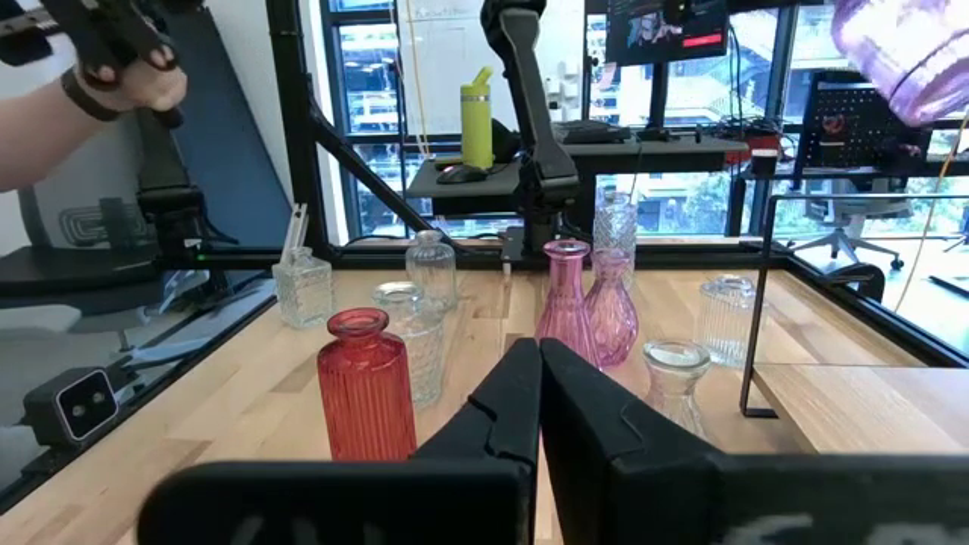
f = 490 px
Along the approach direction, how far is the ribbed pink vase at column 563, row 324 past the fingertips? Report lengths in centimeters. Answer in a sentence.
The gripper's remaining advance to be level with the ribbed pink vase at column 563, row 324 is 24.9 centimetres.
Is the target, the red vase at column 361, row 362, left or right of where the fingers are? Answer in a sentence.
Horizontally, the red vase at column 361, row 362 is offset from the gripper to the left.
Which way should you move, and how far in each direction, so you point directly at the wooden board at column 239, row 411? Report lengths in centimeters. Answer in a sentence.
In the wrist camera view, aligning the jaws with the wooden board at column 239, row 411 takes a move of 23.5 centimetres left and 20.7 centimetres down.
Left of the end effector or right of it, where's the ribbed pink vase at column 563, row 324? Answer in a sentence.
In this image, the ribbed pink vase at column 563, row 324 sits on the gripper's right.
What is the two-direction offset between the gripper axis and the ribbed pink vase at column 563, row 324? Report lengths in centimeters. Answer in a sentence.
The alignment correction needed for the ribbed pink vase at column 563, row 324 in the tool frame is 4.2 centimetres right and 11.6 centimetres down.
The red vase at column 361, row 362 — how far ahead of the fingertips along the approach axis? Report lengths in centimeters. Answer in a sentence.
Along the tool axis, the red vase at column 361, row 362 sits beyond the tool tip by 14.3 centimetres.
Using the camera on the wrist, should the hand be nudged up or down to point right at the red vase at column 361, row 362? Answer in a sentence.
In the wrist camera image, pointing straight at the red vase at column 361, row 362 requires the gripper to move down.
